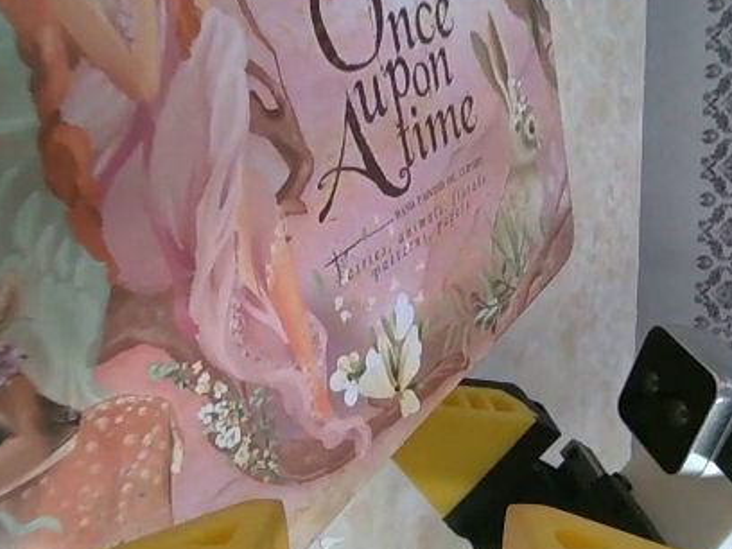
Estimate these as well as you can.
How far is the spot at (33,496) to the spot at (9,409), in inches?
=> That's roughly 0.6 inches.
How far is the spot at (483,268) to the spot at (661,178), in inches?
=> That's roughly 20.9 inches.
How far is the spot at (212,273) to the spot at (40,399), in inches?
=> That's roughly 1.5 inches.
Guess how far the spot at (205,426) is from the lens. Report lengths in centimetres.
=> It's roughly 13.5 centimetres from the lens.
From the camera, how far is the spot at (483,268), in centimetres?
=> Roughly 21.7 centimetres.
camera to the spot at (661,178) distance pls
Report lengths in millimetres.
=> Close to 677 millimetres.
